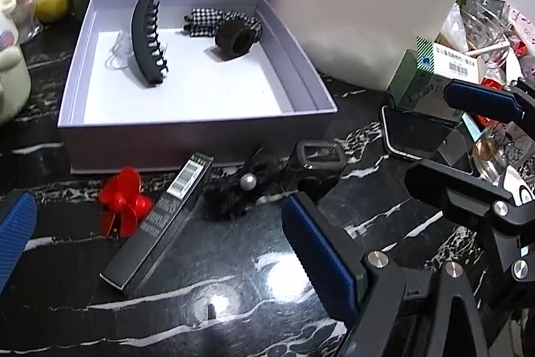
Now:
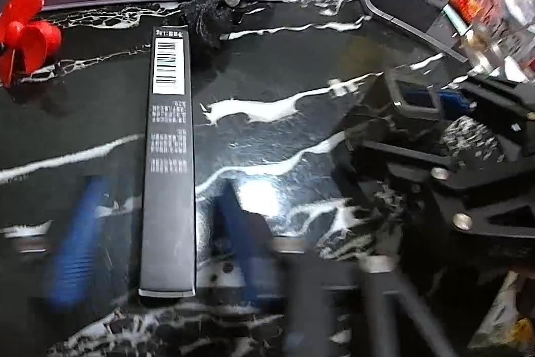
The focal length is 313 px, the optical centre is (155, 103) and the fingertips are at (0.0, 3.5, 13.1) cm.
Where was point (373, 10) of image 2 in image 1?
[391, 149]
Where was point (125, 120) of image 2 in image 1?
[200, 269]
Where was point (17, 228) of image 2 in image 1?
[128, 339]
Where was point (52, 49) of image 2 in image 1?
[144, 214]
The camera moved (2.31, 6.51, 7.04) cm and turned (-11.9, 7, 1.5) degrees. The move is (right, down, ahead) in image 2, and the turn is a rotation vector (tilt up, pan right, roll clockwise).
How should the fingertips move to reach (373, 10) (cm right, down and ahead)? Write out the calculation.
In image 1: (391, 149)
Lens distortion: too large to triangulate
Depth by eye ~ 21.4 cm
Right of the camera ~ 18.8 cm
Down from the camera ~ -8.1 cm
From the fingertips = (right, down, depth) - fingertips = (18.8, -8.1, 21.4) - (0.0, 3.5, 13.1) = (18.8, -11.6, 8.3) cm
Between the fingers? no
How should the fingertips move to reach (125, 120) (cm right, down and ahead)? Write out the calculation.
In image 1: (200, 269)
Lens distortion: too large to triangulate
Depth by eye ~ 15.0 cm
Right of the camera = (x - centre x) * depth / focal length = (125 - 155) * 15.0 / 313 = -1.4 cm
Down from the camera = (y - centre y) * depth / focal length = (120 - 103) * 15.0 / 313 = 0.8 cm
From the fingertips = (right, down, depth) - fingertips = (-1.4, 0.8, 15.0) - (0.0, 3.5, 13.1) = (-1.4, -2.7, 1.9) cm
Between the fingers? no
